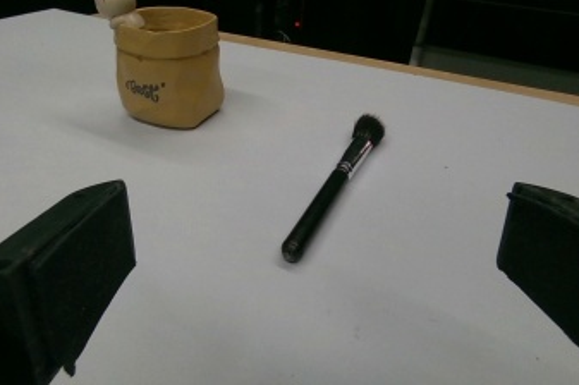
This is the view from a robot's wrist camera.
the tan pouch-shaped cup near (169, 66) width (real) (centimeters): 7.7
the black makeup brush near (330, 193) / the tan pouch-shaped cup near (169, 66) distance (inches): 5.8
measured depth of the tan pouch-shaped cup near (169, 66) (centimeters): 26.5
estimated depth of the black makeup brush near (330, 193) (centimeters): 21.7
